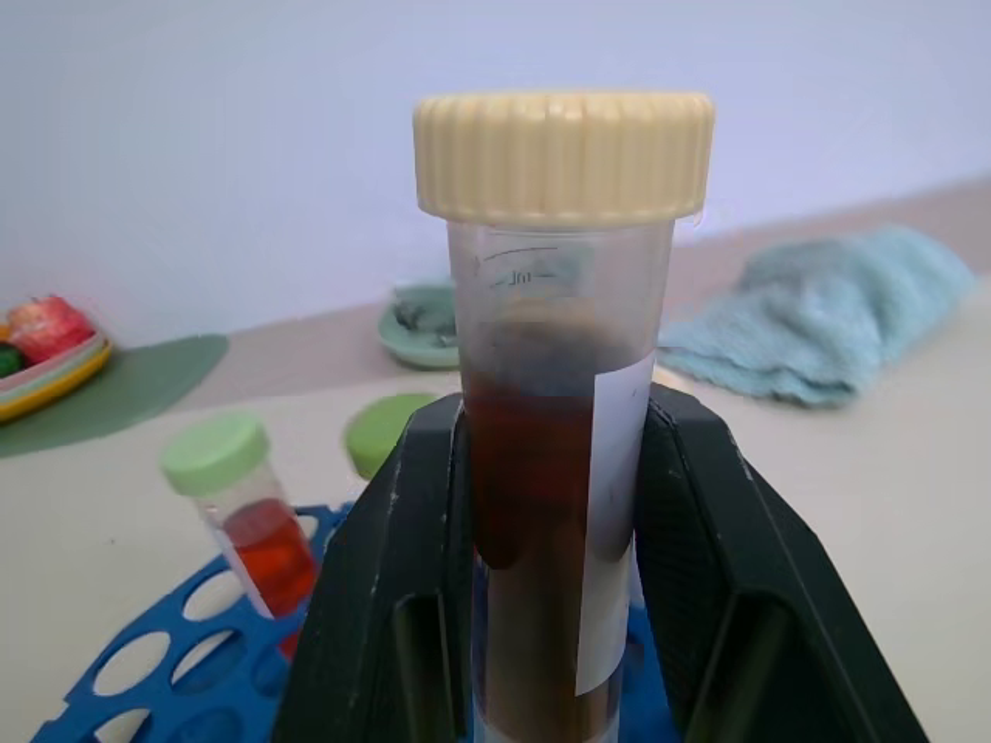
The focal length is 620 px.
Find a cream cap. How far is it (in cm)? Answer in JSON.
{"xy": [604, 158], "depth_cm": 6.0}
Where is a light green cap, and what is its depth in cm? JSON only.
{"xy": [225, 448], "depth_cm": 19.9}
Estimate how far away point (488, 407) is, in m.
0.076
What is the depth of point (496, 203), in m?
0.064
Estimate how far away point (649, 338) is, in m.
0.073
